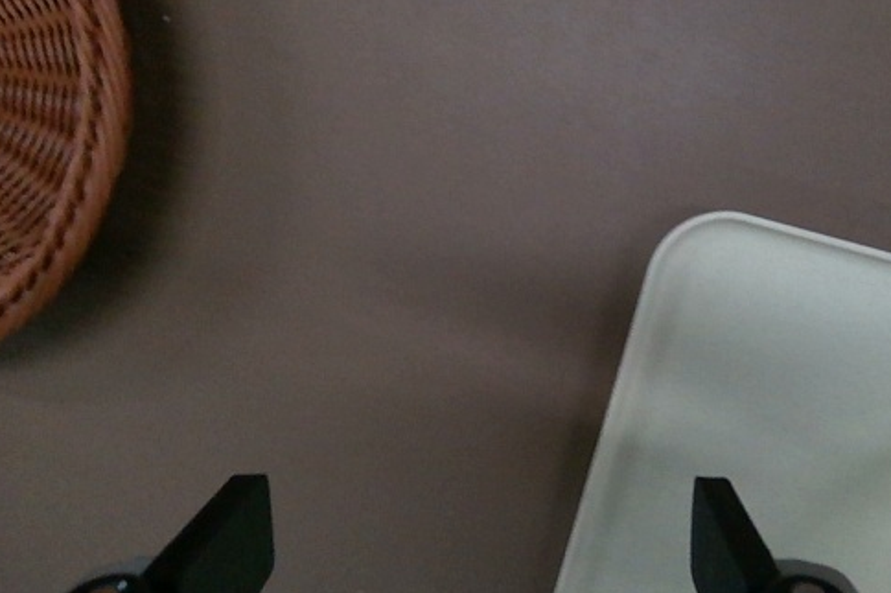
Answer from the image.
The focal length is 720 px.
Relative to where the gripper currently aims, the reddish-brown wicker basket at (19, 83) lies 0.243m to the left and 0.105m up.
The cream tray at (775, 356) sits 0.199m from the gripper's fingertips.
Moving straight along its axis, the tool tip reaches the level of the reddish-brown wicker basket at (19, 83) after 0.207m.
